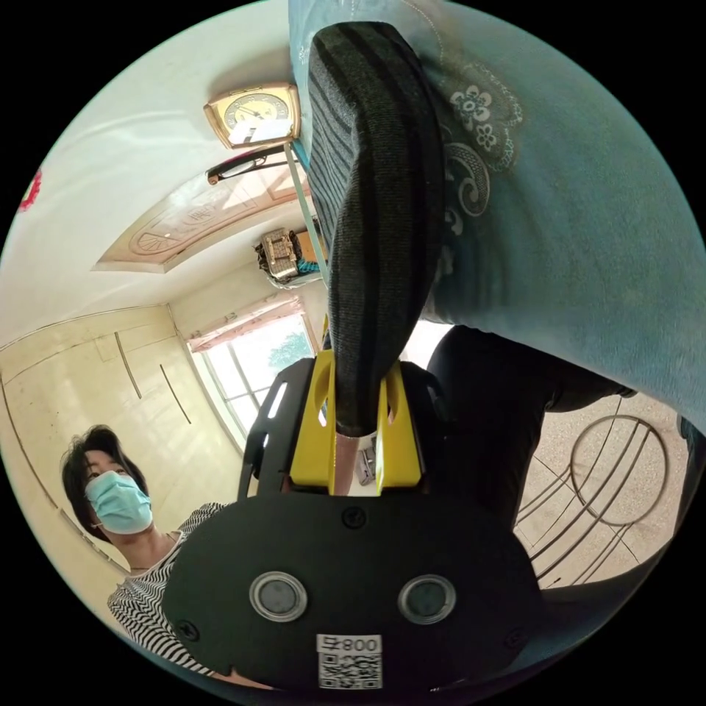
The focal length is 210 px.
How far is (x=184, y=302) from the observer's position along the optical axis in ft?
9.37

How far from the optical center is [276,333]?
11.265 feet

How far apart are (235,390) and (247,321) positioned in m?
1.58

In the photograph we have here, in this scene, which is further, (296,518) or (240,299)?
(240,299)

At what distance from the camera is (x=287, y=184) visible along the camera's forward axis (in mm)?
1355

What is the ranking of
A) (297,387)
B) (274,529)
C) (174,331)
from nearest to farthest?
(274,529) → (297,387) → (174,331)

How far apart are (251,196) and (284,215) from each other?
1.697ft

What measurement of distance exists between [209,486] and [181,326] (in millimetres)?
2891

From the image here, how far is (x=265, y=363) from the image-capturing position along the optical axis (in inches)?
144.39

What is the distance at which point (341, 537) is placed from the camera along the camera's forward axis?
0.04m

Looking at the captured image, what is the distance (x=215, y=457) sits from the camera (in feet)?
10.06

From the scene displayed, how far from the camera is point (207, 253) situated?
6.142 ft

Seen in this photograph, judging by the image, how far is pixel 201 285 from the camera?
9.260ft

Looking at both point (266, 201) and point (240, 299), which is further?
point (240, 299)

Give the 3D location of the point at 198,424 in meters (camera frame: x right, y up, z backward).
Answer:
(-2.823, -1.194, -2.976)

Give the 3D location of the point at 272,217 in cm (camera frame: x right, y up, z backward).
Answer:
(-86.2, 146.3, -174.9)

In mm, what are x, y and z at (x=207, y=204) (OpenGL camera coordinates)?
(-1179, 1229, -1107)

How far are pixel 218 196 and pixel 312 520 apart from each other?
6.464 ft

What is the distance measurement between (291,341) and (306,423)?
362.4cm

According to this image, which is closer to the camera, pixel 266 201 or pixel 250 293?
pixel 266 201

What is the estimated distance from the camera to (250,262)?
2.87 m

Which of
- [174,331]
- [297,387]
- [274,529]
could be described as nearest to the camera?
[274,529]

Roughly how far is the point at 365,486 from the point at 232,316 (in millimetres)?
4060
